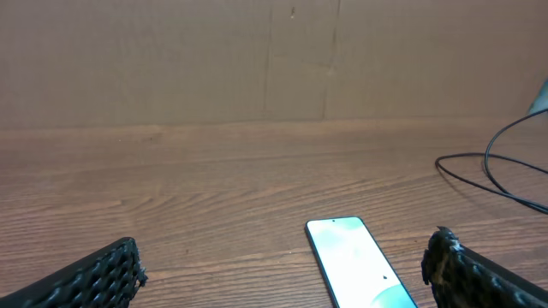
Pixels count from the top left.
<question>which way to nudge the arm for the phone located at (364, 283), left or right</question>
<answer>right</answer>
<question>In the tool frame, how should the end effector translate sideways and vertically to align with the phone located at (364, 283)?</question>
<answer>90 millimetres to the right, then 166 millimetres down</answer>
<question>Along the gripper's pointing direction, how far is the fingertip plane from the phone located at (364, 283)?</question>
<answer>122 millimetres</answer>
